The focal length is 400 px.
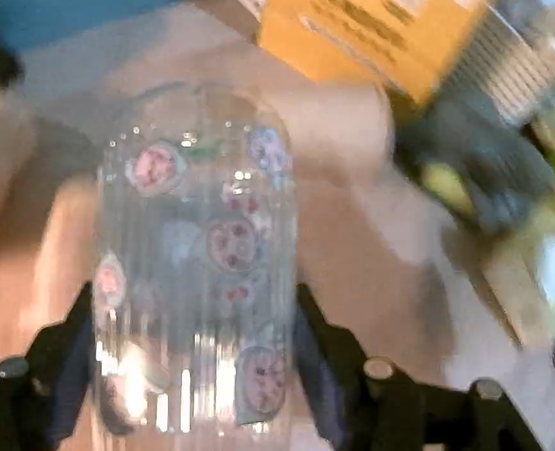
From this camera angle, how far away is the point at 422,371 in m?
0.26

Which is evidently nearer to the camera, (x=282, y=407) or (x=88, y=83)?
(x=282, y=407)

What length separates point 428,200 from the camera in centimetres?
31.6

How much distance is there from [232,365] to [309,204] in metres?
0.20

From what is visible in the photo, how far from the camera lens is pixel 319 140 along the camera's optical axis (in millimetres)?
246

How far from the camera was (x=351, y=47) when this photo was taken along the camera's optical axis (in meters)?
0.28

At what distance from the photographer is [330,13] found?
26.7 centimetres

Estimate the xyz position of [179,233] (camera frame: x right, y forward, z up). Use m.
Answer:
(-0.022, 0.088, -0.002)

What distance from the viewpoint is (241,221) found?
0.301ft

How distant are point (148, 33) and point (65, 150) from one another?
0.15m

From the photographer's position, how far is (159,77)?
29.5 cm

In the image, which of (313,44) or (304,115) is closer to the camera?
(304,115)

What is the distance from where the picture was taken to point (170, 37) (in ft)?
1.04

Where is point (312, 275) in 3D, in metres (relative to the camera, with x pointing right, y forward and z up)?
(0.024, 0.261, -0.033)

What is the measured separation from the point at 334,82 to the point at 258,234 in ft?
0.65

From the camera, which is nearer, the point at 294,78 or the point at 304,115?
the point at 304,115

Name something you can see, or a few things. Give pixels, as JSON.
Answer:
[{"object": "clear cup", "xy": [195, 294]}]

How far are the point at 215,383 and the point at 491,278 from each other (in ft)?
0.92
